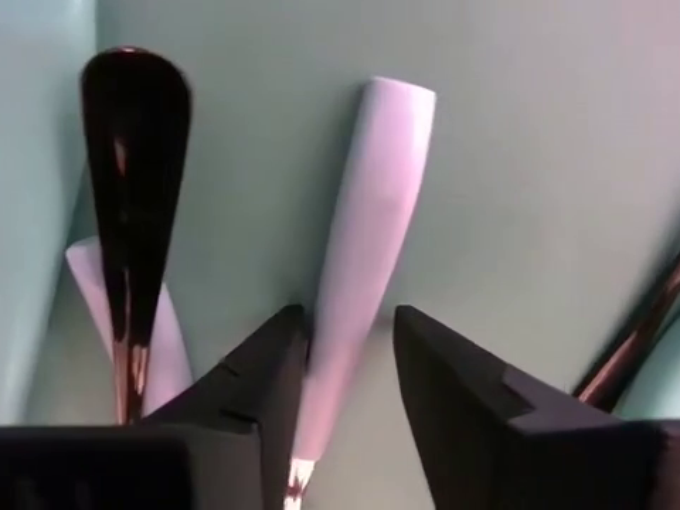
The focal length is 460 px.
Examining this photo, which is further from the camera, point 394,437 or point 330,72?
point 394,437

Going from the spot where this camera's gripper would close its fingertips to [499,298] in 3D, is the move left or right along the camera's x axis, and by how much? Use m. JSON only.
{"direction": "right", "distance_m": 0.036}

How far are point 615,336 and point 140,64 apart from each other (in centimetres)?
12.8

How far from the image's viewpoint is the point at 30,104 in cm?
7.8

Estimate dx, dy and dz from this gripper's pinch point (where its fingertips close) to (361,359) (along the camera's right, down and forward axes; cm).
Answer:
(0.1, 0.7, 0.4)

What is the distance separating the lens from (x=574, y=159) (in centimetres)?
10.5

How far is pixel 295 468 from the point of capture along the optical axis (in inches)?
4.64

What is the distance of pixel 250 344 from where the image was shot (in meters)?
0.08

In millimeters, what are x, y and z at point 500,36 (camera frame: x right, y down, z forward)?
(33, -45, 97)

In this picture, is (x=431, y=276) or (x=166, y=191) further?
(x=431, y=276)

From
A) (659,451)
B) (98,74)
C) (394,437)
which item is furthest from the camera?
(394,437)

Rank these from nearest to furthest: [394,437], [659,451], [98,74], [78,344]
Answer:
[659,451], [98,74], [78,344], [394,437]

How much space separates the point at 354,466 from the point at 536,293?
0.215ft

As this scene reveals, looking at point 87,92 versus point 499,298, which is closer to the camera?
point 87,92

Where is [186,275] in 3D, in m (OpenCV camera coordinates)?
(-0.033, 0.004, 0.098)

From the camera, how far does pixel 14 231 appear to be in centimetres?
8.5

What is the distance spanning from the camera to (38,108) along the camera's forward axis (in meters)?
0.08

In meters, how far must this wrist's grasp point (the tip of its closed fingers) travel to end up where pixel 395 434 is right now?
0.04

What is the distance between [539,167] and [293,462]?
0.09 m

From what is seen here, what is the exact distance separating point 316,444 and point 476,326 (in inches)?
1.96

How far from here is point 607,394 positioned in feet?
0.41

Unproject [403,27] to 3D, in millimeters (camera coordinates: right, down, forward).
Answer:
(13, -46, 93)

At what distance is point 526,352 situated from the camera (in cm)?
12.4

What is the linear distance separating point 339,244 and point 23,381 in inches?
2.99

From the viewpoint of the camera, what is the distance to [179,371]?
0.10 meters

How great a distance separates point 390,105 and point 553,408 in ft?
0.20

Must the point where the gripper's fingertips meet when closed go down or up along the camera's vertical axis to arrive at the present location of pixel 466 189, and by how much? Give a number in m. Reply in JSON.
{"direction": "up", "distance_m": 0.033}
